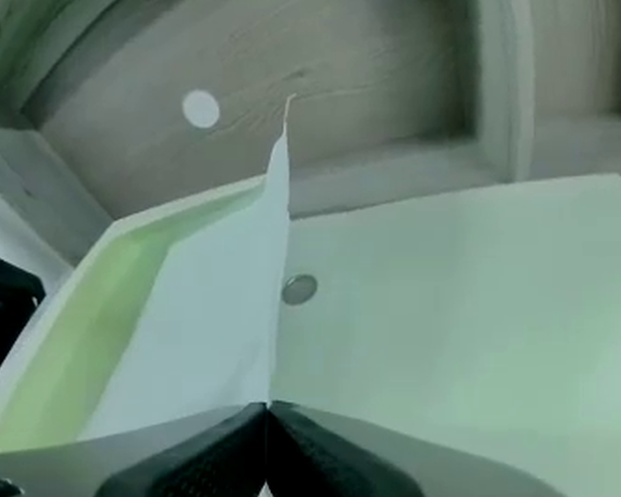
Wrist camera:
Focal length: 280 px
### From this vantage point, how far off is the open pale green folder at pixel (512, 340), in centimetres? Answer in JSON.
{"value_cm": 13.2}

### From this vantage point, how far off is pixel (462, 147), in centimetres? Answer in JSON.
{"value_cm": 27.6}

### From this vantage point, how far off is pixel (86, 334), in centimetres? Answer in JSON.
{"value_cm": 21.3}

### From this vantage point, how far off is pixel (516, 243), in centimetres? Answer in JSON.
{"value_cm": 16.9}

